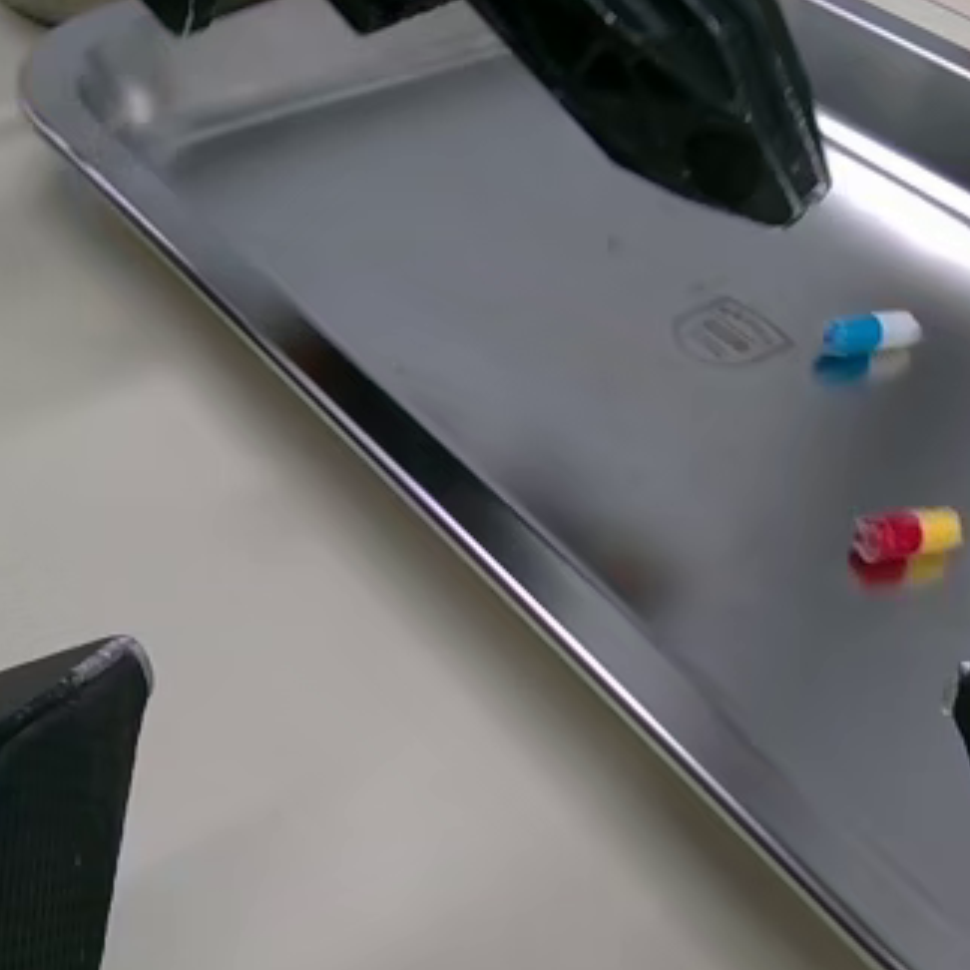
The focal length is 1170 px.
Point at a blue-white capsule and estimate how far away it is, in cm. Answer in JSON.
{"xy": [878, 330], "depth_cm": 23.9}
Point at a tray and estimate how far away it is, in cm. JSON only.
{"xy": [567, 354], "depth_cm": 23.8}
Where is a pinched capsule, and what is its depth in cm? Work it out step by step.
Position in the image: (899, 534)
Edges: (853, 543), (962, 523)
Size in pixels = √((962 − 853)² + (543 − 523)²) = 111 px
Actual size ≈ 2.0 cm
Depth = focal length × actual size ÷ size in pixels = 1170 × 2.0 ÷ 111 = 21.1 cm
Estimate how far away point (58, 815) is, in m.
0.080
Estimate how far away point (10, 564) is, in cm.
19.1
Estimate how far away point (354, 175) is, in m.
0.277
